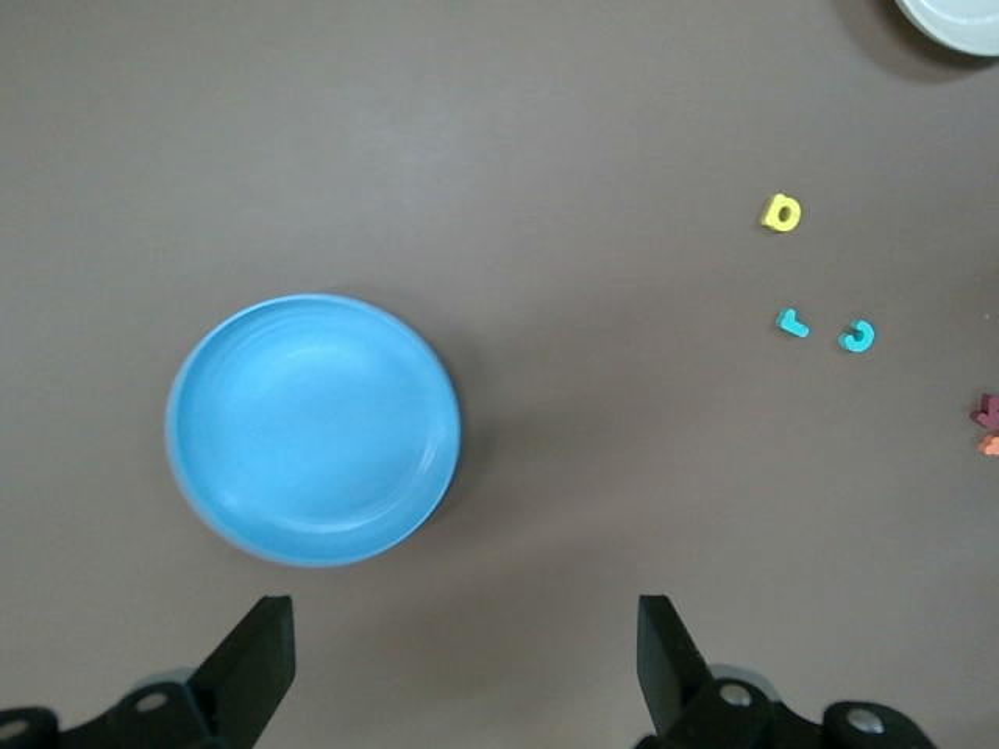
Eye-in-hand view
How far does the blue plate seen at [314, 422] sit to either side of the jaws (m)?

0.128 m left

From this vantage point, how far off is the blue plate (m)?

0.437 m

